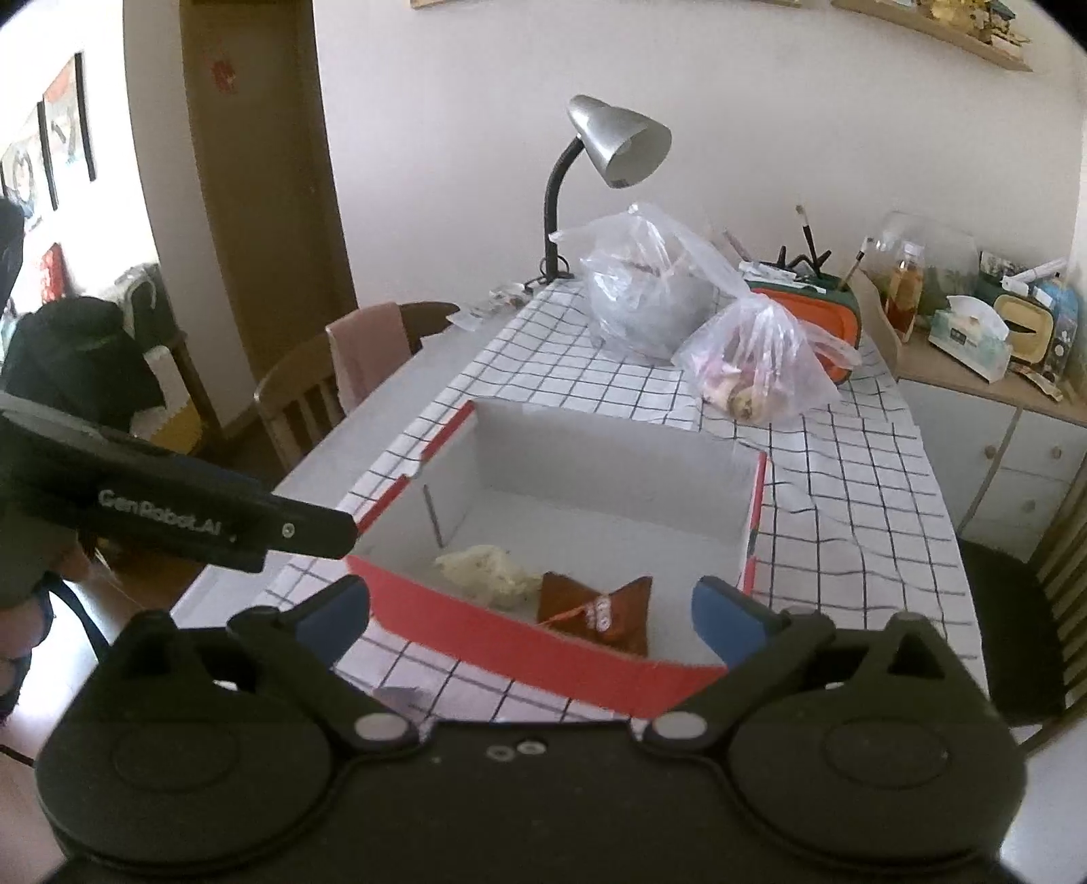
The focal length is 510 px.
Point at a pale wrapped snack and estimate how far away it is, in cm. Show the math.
Position in the image: (486, 575)
Edges: (453, 551), (524, 601)
Size in pixels = sqrt((524 - 453)^2 + (601 - 551)^2) = 87 px
Real size: about 6.8 cm
Depth = focal length * real size / size in pixels = 510 * 6.8 / 87 = 39.9 cm
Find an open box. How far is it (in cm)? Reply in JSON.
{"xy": [583, 490], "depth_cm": 48.2}
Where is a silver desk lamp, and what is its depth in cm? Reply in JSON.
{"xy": [618, 146], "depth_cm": 61.8}
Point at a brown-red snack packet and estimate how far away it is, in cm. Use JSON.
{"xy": [598, 608], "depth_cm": 33.8}
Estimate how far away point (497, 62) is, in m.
0.809
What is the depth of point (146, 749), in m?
0.041
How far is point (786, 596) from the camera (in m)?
0.389
